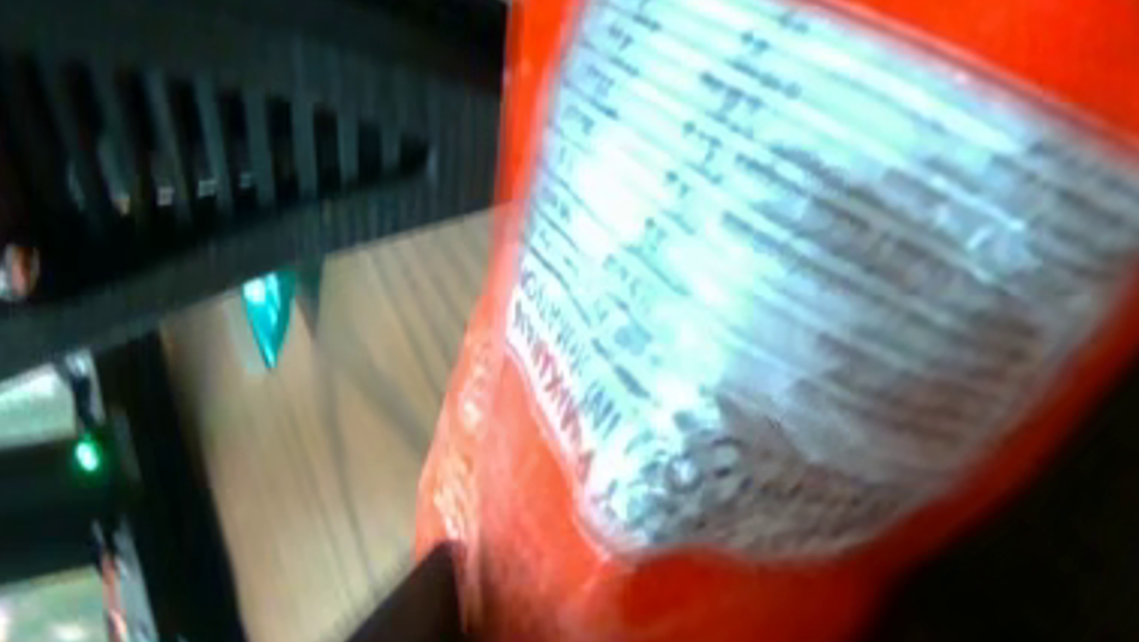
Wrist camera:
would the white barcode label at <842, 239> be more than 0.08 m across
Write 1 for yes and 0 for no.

0

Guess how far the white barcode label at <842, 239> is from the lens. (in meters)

0.061

